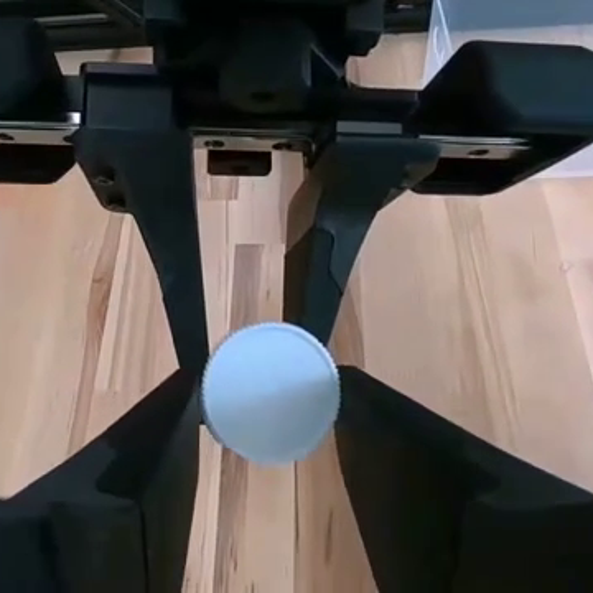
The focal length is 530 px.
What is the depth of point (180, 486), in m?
0.08
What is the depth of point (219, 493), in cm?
30.8
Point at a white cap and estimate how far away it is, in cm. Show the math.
Position in the image: (269, 379)
Edges: (270, 323), (270, 463)
Size in pixels = 463 - 323 = 140 px
Actual size ~ 2.5 cm
Depth = focal length * actual size / size in pixels = 530 * 2.5 / 140 = 9.5 cm
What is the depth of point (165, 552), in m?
0.07
